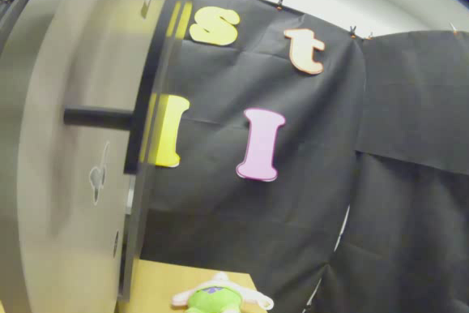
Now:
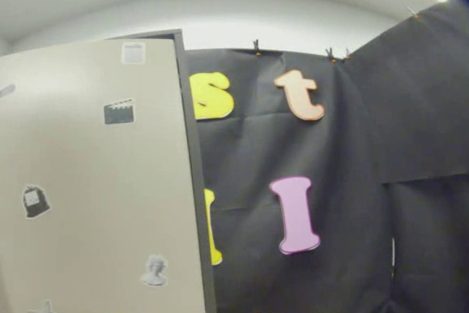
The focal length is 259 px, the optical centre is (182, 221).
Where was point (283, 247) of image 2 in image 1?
[240, 170]
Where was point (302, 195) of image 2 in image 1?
[272, 130]
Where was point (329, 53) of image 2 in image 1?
[352, 30]
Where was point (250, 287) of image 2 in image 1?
[196, 198]
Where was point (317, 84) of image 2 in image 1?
[325, 47]
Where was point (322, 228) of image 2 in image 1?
[283, 166]
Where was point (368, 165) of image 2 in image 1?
[348, 129]
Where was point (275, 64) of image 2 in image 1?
[292, 20]
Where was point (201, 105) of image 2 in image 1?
[204, 30]
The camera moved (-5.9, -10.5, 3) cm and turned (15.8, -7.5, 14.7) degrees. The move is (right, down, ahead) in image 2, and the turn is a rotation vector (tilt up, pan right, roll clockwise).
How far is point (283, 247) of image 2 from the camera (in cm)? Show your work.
Same point in image 1: (240, 170)
Lens distortion: too large to triangulate
Depth by eye ≈ 81.2 cm
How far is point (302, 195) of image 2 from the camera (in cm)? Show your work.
Same point in image 1: (272, 130)
Lens distortion: too large to triangulate
Depth by eye ≈ 81.1 cm
